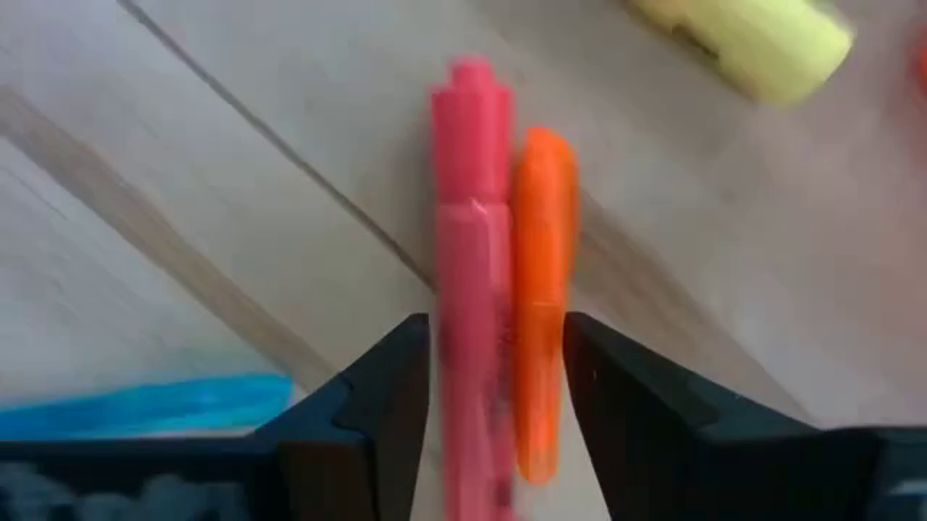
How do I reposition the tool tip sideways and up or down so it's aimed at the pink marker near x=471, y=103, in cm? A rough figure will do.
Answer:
Left: 1 cm; up: 5 cm
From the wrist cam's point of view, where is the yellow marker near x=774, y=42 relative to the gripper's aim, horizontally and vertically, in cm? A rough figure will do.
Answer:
Right: 5 cm; up: 6 cm
